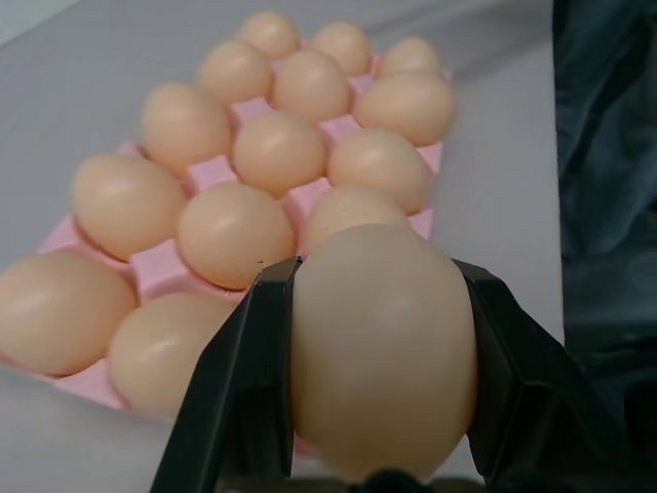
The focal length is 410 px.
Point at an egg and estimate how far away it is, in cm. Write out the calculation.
Location: (65, 303)
Endpoints: (68, 253), (68, 374)
Apparent span = 374 - 253 = 121 px
Real span ≈ 3.8 cm
Distance = focal length × real span / apparent span = 410 × 3.8 / 121 = 12.9 cm
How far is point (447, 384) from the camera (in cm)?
6.7
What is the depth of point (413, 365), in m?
0.07
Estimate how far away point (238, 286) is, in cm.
13.7
